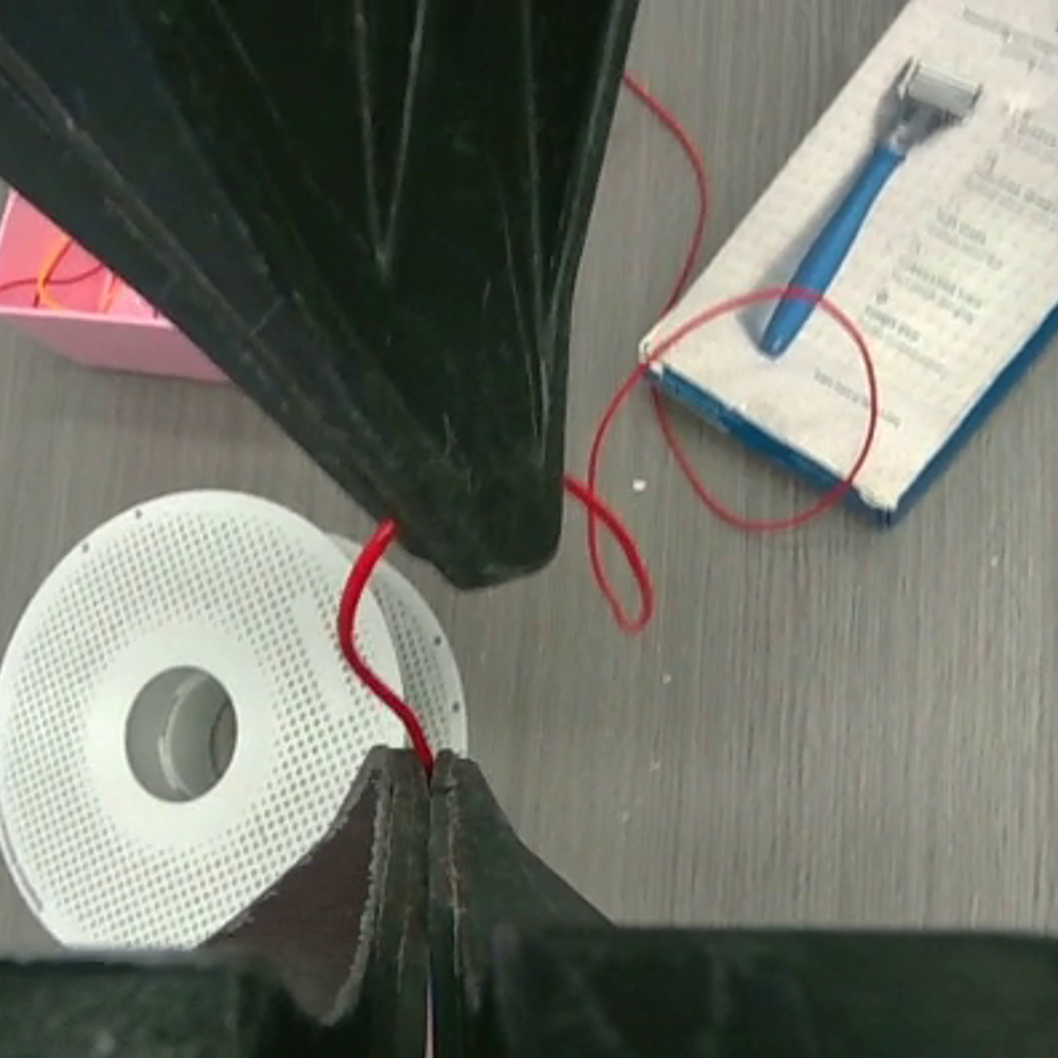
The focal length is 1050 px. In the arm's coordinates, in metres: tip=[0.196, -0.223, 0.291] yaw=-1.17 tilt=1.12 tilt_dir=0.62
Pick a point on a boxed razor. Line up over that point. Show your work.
Boxed razor: at (984, 166)
Spot straight below the gripper: (724, 823)
Offset right in the picture ≈ 0.108 m
Offset up in the picture ≈ 0.225 m
Picture right, in the arm's axes = (cos(yaw), sin(yaw)) = (cos(-1.17), sin(-1.17)) = (0.390, -0.921)
Picture up, in the arm's axes = (-sin(yaw), cos(yaw)) = (0.921, 0.390)
Move = offset right × picture right + offset up × picture up = 0.108 × (0.390, -0.921) + 0.225 × (0.921, 0.390) = (0.249, -0.012) m
Goal = tip + move = (0.196, -0.223) + (0.249, -0.012) = (0.445, -0.235) m
Distance to move = √(0.249² + (-0.012)²) = 0.249 m
Already lined up (within 0.02 m)? 0.249 ≥ 0.02, so no
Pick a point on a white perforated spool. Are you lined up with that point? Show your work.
White perforated spool: at (207, 581)
Spot straight below the gripper: (724, 823)
Offset right in the picture ≈ -0.187 m
Offset up in the picture ≈ 0.098 m
Picture right, in the arm's axes = (cos(yaw), sin(yaw)) = (cos(-1.17), sin(-1.17)) = (0.390, -0.921)
Picture up, in the arm's axes = (-sin(yaw), cos(yaw)) = (0.921, 0.390)
Move = offset right × picture right + offset up × picture up = -0.187 × (0.390, -0.921) + 0.098 × (0.921, 0.390) = (0.017, 0.210) m
Goal = tip + move = (0.196, -0.223) + (0.017, 0.210) = (0.213, -0.013) m
Distance to move = √(0.017² + 0.210²) = 0.211 m
Lined up (within 0.02 m)? 0.211 ≥ 0.02, so no
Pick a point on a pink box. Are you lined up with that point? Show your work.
Pink box: at (100, 321)
Spot straight below the gripper: (724, 823)
Offset right in the picture ≈ -0.242 m
Offset up in the picture ≈ 0.218 m
Picture right, in the arm's axes = (cos(yaw), sin(yaw)) = (cos(-1.17), sin(-1.17)) = (0.390, -0.921)
Picture up, in the arm's axes = (-sin(yaw), cos(yaw)) = (0.921, 0.390)
Move = offset right × picture right + offset up × picture up = -0.242 × (0.390, -0.921) + 0.218 × (0.921, 0.390) = (0.106, 0.308) m
Goal = tip + move = (0.196, -0.223) + (0.106, 0.308) = (0.302, 0.085) m
Distance to move = √(0.106² + 0.308²) = 0.326 m
Lined up (within 0.02 m)? 0.326 ≥ 0.02, so no
